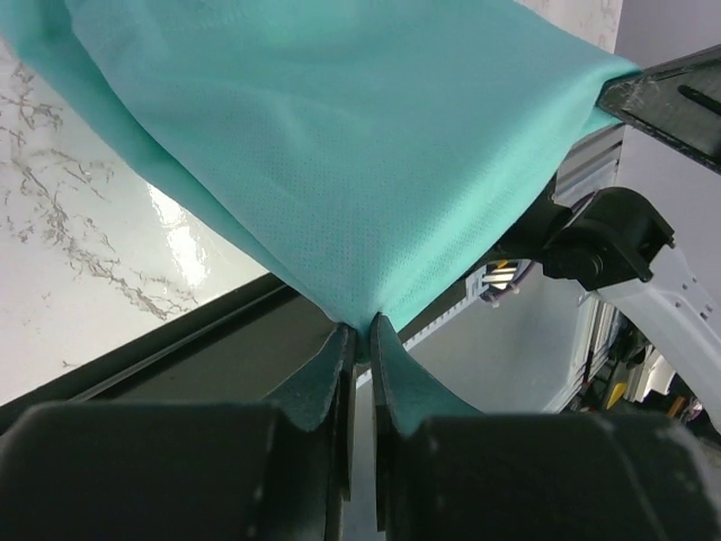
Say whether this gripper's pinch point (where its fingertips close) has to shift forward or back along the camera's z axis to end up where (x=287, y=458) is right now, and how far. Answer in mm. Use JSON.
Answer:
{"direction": "back", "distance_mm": 105}

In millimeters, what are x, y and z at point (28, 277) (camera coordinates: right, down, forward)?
(-164, 3, 212)

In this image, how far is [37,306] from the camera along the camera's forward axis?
21.9 cm

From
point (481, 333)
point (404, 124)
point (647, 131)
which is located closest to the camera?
point (404, 124)

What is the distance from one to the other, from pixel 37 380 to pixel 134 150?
0.139 metres

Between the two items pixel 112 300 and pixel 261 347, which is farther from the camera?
pixel 261 347

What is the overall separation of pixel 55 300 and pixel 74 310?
11mm

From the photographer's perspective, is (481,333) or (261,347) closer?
(261,347)

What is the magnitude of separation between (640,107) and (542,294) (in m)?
0.450

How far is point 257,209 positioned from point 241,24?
0.094m

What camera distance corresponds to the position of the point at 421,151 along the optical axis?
164 mm

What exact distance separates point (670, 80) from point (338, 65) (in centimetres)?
16.2

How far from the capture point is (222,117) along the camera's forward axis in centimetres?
16.2

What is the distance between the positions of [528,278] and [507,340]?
9.1cm

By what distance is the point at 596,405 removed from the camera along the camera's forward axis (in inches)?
44.14

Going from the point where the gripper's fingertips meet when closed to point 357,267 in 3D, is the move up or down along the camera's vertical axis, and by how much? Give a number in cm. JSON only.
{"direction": "up", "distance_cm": 2.0}

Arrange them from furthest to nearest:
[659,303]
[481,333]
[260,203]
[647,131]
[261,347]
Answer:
[481,333], [659,303], [261,347], [647,131], [260,203]

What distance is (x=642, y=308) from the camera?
0.389 meters

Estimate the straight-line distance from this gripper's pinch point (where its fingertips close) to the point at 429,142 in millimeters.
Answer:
74

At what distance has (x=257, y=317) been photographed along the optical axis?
1.023 feet

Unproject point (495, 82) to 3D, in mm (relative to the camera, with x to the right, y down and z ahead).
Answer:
(55, -82, 189)

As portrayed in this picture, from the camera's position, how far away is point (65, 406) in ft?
0.114

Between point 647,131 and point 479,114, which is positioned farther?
point 647,131

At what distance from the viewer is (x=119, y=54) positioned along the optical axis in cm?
17.5

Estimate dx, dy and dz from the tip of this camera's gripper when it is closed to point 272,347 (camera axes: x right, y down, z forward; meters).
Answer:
(-0.069, 0.037, 0.179)

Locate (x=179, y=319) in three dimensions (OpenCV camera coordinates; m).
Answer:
(-0.117, 0.029, 0.274)

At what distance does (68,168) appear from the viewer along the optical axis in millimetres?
208
